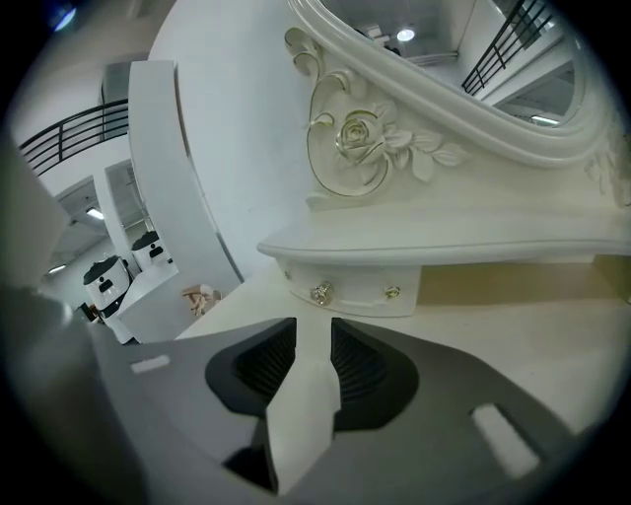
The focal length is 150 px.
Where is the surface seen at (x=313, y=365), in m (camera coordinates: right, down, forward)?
(-0.003, 0.113, 0.125)

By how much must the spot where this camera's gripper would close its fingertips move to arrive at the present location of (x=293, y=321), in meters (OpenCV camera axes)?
(-0.009, -0.004, -0.010)

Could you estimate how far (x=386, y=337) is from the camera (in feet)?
0.229

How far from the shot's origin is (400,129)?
14.3 centimetres

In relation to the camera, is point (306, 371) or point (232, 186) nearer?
point (306, 371)

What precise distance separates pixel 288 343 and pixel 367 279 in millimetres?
87

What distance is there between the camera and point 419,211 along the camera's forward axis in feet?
0.502

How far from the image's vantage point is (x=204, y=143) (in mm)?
437

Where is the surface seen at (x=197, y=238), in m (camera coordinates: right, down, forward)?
(-0.580, -0.059, 0.617)

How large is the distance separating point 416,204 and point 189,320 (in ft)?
3.067

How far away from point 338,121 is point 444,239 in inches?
7.81

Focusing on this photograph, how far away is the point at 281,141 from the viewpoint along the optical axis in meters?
0.288

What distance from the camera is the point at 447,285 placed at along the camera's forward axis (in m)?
0.157

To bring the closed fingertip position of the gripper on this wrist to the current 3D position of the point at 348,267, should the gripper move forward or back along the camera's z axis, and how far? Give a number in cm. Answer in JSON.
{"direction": "forward", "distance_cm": 2.9}

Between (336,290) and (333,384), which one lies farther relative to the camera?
(336,290)

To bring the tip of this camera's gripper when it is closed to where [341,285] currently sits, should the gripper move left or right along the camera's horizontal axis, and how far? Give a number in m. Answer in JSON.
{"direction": "right", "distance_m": 0.033}

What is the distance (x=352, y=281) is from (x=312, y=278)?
0.158 feet

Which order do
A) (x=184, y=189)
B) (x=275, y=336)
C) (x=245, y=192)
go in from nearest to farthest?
(x=275, y=336) < (x=245, y=192) < (x=184, y=189)

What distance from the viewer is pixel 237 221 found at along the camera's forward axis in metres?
0.551

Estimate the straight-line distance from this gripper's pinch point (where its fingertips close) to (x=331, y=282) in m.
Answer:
0.057

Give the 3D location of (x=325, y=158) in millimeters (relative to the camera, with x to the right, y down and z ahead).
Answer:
(15, -142, 208)

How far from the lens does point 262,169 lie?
355 millimetres

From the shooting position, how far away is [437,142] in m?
0.129

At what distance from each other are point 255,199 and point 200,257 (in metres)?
0.475

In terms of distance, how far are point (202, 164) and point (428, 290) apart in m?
0.851

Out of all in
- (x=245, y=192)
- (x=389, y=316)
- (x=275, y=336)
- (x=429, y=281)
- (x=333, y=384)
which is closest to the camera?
(x=275, y=336)

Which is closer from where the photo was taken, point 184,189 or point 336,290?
point 336,290
